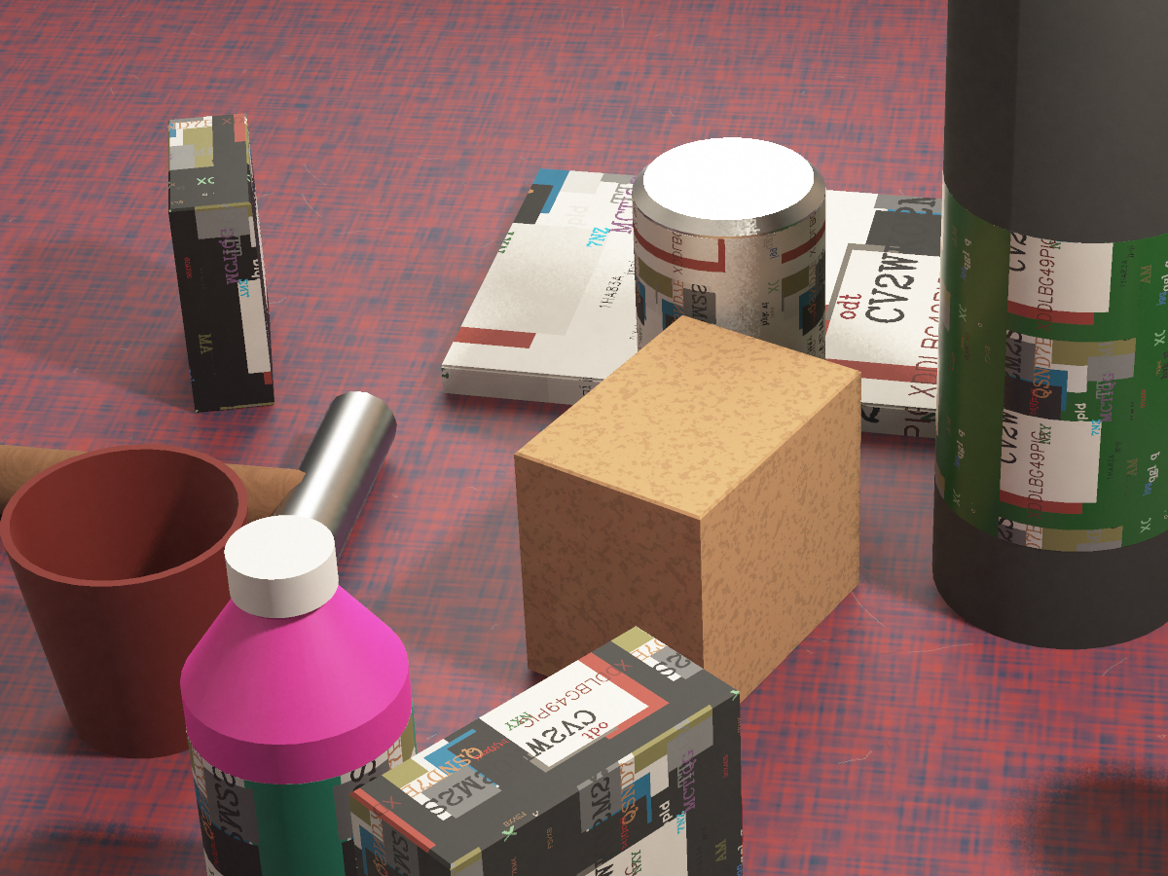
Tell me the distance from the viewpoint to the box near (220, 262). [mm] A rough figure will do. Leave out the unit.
1106
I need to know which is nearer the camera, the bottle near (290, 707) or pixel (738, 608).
bottle near (290, 707)
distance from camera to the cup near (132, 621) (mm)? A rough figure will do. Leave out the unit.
929
